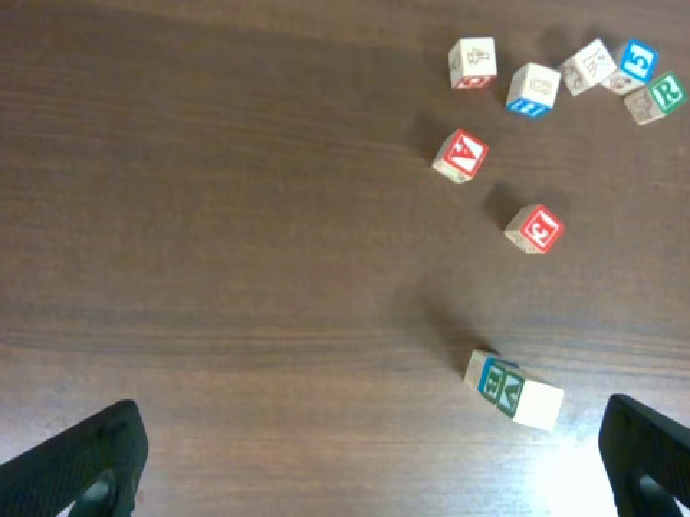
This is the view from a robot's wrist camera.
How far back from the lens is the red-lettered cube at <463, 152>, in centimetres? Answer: 37.3 centimetres
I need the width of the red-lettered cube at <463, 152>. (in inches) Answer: 1.3 inches
